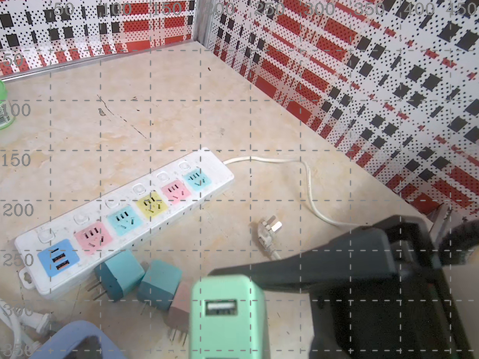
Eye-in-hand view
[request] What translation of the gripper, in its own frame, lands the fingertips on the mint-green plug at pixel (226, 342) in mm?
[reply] right by 8 millimeters, then up by 7 millimeters, then back by 2 millimeters
